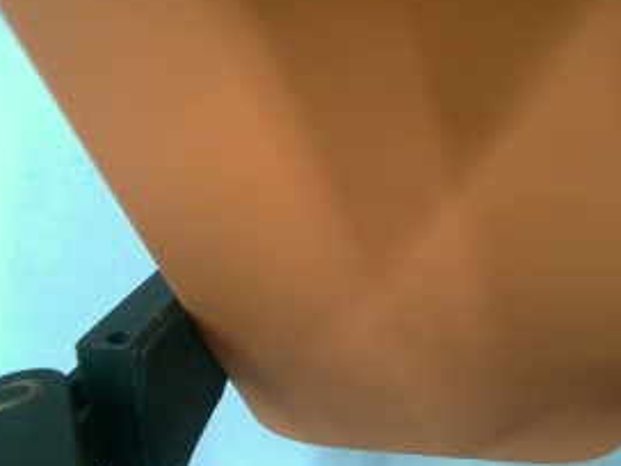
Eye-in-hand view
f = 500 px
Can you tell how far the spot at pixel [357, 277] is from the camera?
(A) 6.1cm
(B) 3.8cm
(A) 6.1cm

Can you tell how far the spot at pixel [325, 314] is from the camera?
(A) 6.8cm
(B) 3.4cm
(A) 6.8cm

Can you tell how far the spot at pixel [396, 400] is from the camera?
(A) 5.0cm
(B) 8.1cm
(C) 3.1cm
(B) 8.1cm

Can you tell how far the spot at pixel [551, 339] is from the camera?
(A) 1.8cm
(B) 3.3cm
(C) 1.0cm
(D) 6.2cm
(D) 6.2cm

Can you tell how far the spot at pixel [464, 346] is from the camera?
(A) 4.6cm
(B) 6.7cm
(B) 6.7cm

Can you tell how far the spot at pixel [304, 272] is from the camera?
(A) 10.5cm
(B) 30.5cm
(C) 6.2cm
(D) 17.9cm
(C) 6.2cm

